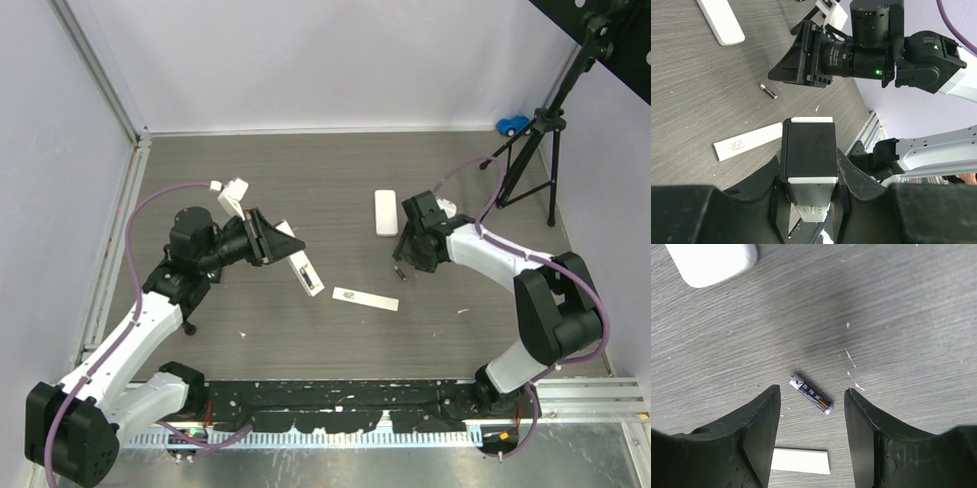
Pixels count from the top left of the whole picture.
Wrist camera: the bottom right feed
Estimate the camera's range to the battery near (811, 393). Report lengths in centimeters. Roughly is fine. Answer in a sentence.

The distance between the lens and the battery near (811, 393) is 18 cm.

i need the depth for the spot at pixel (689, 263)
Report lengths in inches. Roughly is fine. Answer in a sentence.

Seen from the camera, the spot at pixel (689, 263) lies at a depth of 6 in.

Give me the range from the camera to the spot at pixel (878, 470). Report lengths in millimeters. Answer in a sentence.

The spot at pixel (878, 470) has a depth from the camera of 69 mm.

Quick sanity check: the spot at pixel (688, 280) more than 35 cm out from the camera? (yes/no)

no

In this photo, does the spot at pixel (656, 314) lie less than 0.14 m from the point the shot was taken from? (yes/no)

no

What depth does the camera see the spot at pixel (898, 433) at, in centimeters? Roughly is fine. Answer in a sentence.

The depth of the spot at pixel (898, 433) is 7 cm.

